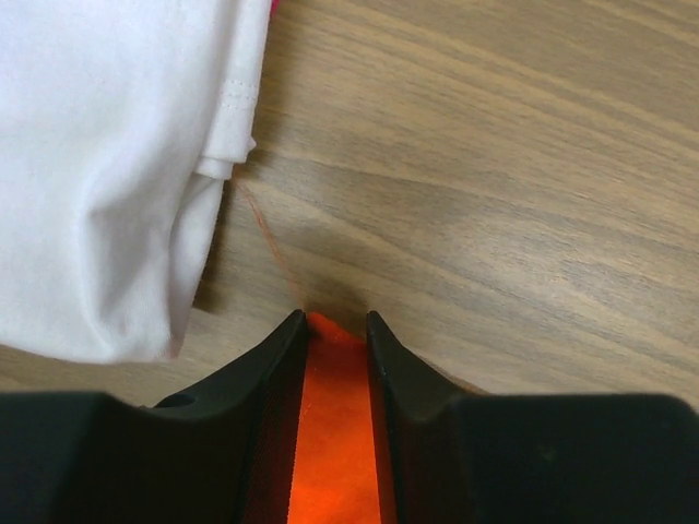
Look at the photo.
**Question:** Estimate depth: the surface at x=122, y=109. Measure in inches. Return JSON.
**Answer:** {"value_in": 4.2}

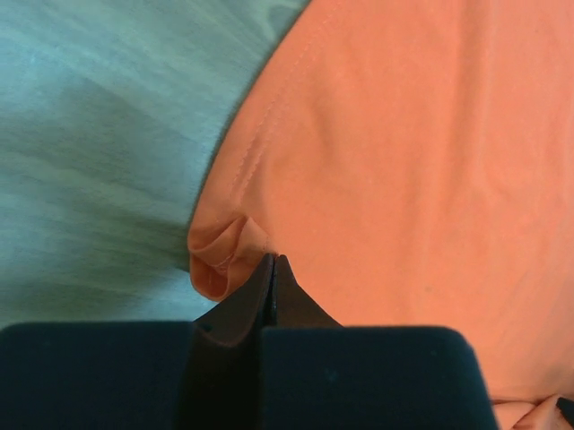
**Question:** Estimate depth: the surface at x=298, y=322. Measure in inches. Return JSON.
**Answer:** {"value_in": 3.1}

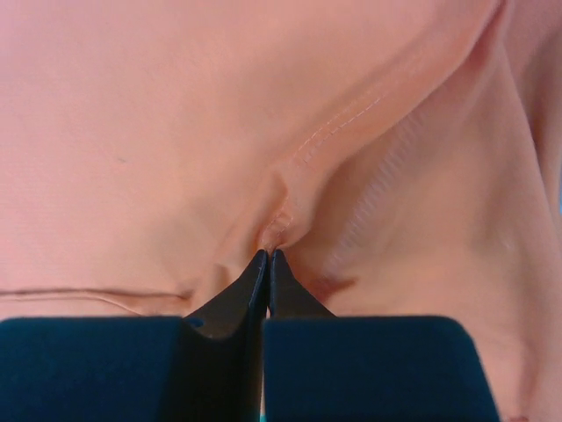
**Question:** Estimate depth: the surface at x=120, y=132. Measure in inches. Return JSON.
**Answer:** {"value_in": 6.4}

